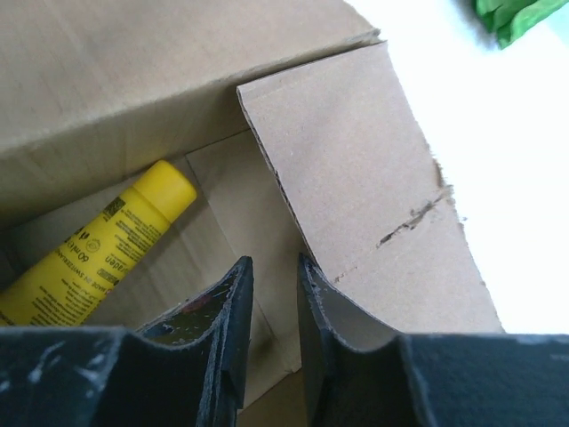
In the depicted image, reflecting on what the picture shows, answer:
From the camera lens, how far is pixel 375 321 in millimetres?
82

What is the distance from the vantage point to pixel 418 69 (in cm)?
31.1

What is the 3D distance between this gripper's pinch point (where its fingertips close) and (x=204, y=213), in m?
0.085

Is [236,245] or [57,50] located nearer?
[57,50]

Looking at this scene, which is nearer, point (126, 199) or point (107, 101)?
point (107, 101)

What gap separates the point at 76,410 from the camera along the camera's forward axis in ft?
0.098

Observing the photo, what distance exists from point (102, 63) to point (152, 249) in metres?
0.118

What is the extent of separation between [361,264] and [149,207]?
0.106 m

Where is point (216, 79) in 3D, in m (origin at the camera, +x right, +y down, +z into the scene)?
(-0.024, -0.048, 0.121)

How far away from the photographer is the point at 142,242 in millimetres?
172

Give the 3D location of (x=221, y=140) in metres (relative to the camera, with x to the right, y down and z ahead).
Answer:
(-0.041, -0.049, 0.226)

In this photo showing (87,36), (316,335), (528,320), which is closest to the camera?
(316,335)

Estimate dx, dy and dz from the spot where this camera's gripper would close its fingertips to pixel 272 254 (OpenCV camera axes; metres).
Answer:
(-0.004, 0.006, 0.087)

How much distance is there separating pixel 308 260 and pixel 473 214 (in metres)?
0.256

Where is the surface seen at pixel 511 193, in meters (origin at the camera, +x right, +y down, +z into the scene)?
(0.234, -0.024, 0.355)

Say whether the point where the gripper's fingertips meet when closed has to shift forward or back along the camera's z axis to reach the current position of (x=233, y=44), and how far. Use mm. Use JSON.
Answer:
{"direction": "back", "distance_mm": 24}

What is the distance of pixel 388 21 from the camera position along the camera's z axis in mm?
299

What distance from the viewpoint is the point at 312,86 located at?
5.31 inches

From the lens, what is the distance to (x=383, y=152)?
14.0 centimetres

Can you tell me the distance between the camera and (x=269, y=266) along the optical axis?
23.4cm

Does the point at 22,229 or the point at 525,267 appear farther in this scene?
the point at 525,267

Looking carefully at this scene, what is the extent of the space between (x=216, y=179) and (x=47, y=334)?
0.192 meters

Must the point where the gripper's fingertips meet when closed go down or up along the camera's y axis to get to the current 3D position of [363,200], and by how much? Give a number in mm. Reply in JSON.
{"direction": "up", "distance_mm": 26}

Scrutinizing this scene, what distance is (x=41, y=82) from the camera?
9.9 centimetres

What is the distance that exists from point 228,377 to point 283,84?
102 millimetres

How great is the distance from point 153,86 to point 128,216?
3.05 inches

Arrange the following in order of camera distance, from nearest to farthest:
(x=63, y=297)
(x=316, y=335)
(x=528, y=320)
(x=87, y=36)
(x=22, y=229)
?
(x=316, y=335) → (x=87, y=36) → (x=63, y=297) → (x=22, y=229) → (x=528, y=320)
